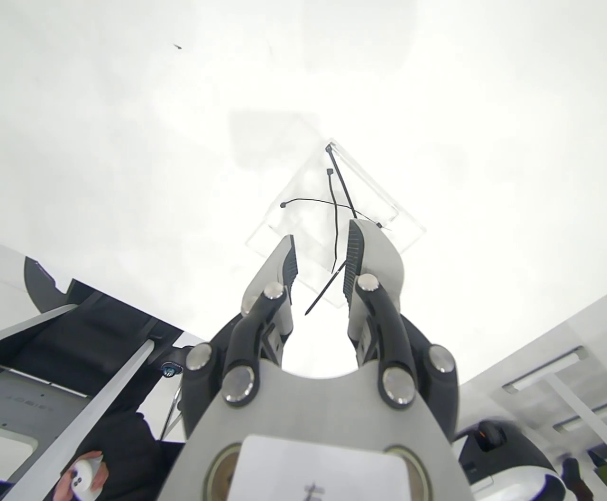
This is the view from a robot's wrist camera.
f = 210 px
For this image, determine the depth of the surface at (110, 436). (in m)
0.567 metres
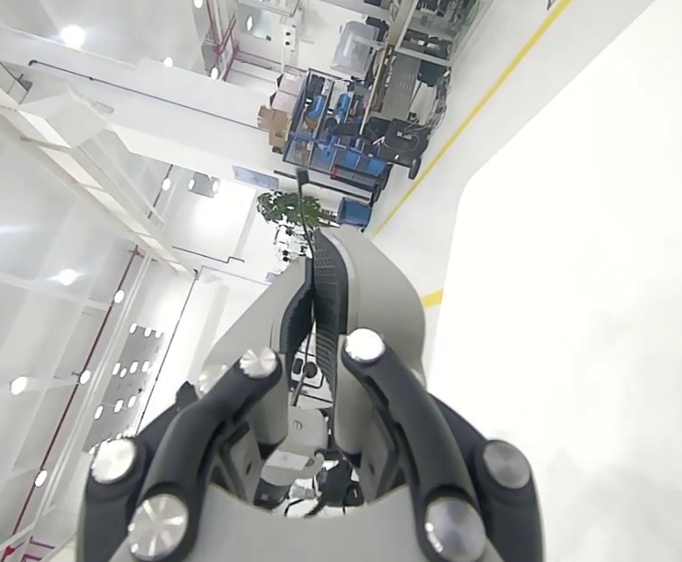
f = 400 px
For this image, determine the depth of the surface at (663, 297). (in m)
0.347 metres
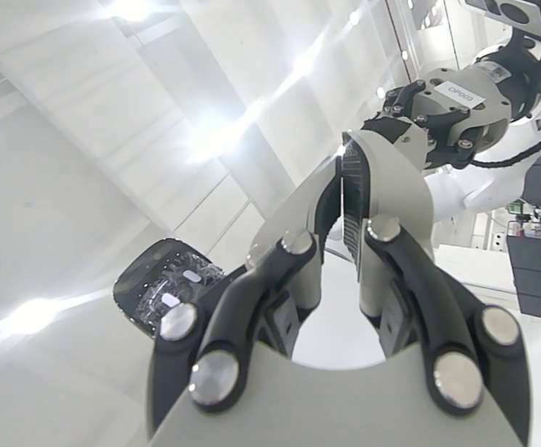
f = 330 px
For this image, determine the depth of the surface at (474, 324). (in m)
0.066 metres
